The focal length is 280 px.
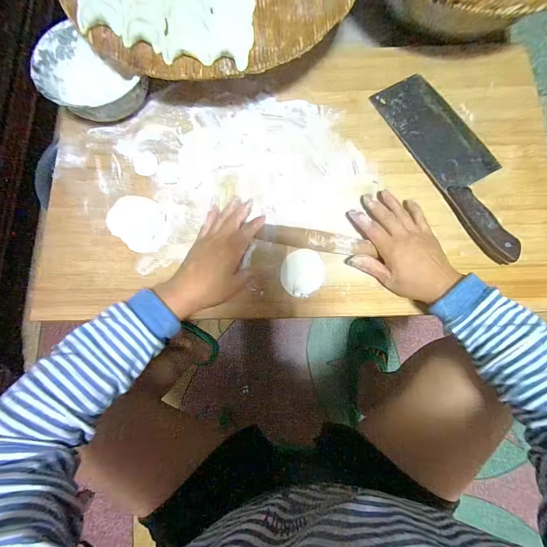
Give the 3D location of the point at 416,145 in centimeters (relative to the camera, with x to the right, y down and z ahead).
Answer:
(21.8, -19.5, 44.2)

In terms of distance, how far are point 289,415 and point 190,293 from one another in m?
0.65

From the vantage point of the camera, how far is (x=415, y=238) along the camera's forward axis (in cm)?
36.6

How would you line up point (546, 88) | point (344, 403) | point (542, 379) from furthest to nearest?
point (546, 88)
point (344, 403)
point (542, 379)

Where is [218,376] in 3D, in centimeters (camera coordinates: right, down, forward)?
(-16.3, 31.0, 83.3)

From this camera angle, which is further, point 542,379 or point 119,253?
point 119,253

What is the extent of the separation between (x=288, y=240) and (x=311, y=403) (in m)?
0.61

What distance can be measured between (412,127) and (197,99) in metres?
0.34

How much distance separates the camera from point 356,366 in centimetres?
81.6

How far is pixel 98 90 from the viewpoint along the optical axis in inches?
19.12

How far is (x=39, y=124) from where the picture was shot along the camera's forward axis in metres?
0.93

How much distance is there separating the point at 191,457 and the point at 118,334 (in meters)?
0.65

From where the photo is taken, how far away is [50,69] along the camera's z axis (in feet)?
1.47

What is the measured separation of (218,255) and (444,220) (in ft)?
1.06

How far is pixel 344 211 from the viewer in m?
0.43

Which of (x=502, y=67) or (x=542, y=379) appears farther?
(x=502, y=67)

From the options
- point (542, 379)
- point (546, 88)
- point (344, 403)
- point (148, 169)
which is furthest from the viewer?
point (546, 88)

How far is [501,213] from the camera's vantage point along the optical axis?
0.42 m

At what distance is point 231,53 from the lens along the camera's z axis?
0.38 m

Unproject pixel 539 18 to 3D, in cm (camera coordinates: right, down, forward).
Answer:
(106.9, -102.0, 117.9)

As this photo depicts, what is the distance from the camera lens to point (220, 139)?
45.6 centimetres

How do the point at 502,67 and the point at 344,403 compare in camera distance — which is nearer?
the point at 502,67

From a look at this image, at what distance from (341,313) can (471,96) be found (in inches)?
16.02
